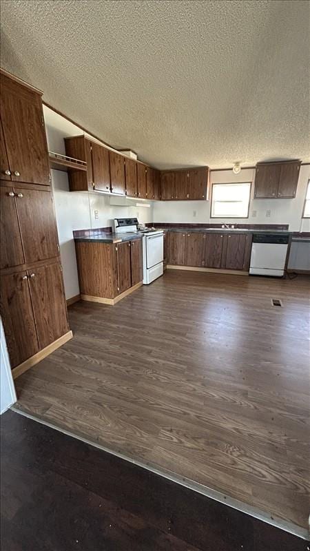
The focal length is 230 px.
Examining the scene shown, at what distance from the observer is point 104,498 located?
1.08 metres

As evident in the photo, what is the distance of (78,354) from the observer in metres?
2.20

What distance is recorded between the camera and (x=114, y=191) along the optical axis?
3701 millimetres

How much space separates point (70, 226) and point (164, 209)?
3134 mm

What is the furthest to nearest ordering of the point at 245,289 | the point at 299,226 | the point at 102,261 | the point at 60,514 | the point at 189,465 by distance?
the point at 299,226 > the point at 245,289 > the point at 102,261 > the point at 189,465 > the point at 60,514

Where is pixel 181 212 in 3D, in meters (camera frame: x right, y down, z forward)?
(0.67, -1.58, 5.74)

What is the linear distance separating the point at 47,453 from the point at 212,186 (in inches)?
215

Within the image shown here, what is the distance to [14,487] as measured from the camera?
1133 mm

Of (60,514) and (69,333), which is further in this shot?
(69,333)

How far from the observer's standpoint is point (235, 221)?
5332mm

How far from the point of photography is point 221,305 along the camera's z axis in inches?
132

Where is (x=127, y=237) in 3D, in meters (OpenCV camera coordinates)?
(-0.43, -0.60, 3.59)

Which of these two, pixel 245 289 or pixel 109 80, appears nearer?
pixel 109 80

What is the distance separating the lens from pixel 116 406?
1.61 metres

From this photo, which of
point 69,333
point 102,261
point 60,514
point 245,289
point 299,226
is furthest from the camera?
point 299,226

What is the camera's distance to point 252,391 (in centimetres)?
174

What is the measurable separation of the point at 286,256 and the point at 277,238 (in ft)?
1.31

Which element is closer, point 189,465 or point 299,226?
point 189,465

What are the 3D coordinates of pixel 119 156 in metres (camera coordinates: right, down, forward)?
(-0.59, -1.98, 3.80)

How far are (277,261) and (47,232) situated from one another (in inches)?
168

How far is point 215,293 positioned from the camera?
3900 millimetres

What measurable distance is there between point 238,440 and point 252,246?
13.1 feet

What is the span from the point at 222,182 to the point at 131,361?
465 cm
